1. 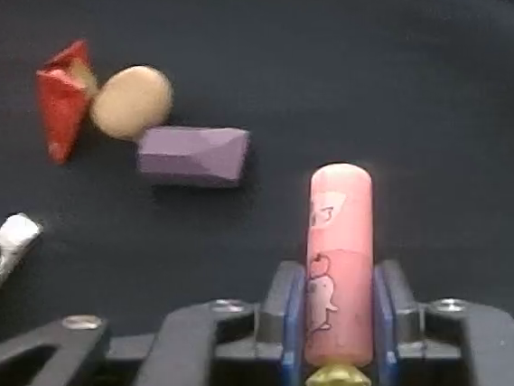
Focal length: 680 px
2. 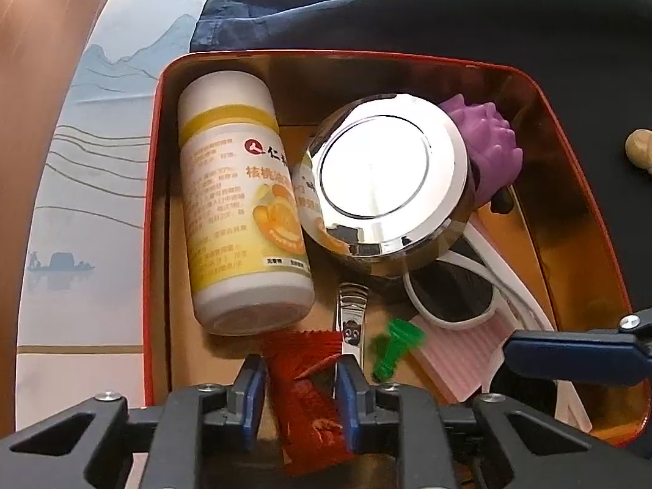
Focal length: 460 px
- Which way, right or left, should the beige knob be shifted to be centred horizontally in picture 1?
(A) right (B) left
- (A) right
